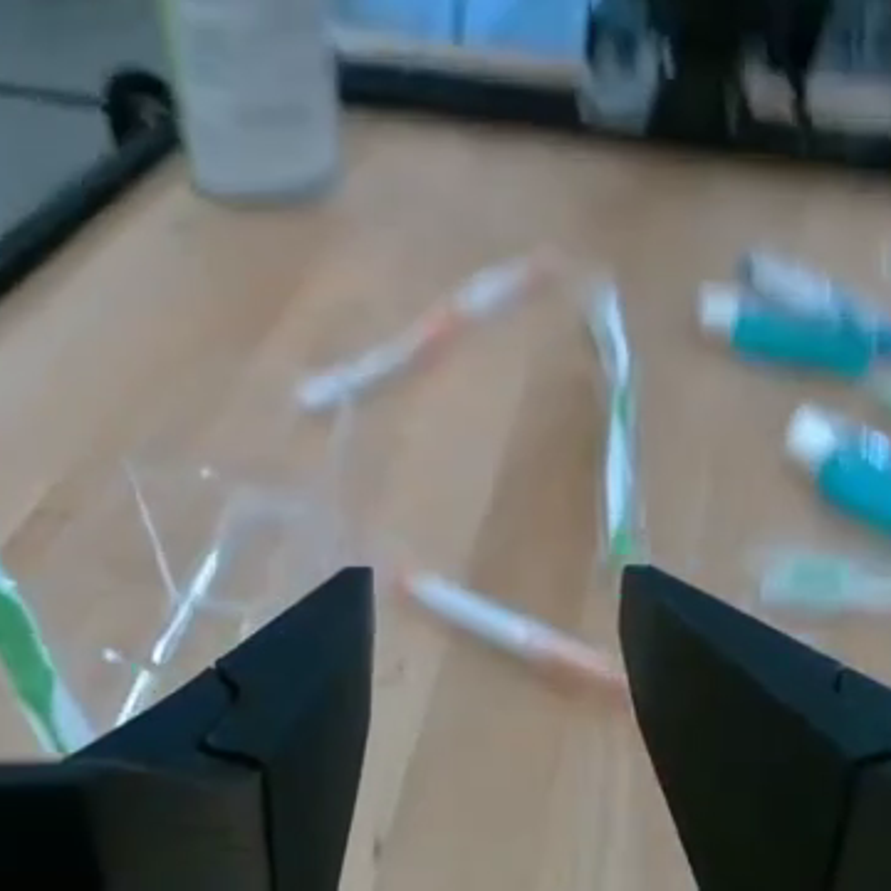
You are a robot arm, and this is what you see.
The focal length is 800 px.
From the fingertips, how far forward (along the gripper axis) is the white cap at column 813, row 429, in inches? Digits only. 10.0
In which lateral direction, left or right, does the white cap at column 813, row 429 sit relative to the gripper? right
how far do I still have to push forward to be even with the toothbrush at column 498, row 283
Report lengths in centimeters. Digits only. 38.6
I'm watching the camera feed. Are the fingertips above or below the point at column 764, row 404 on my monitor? below
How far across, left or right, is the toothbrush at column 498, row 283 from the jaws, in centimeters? right: 3.5
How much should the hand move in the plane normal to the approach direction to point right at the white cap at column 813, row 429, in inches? right: 6.7, then down: 2.3
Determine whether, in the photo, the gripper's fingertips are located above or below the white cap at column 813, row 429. below
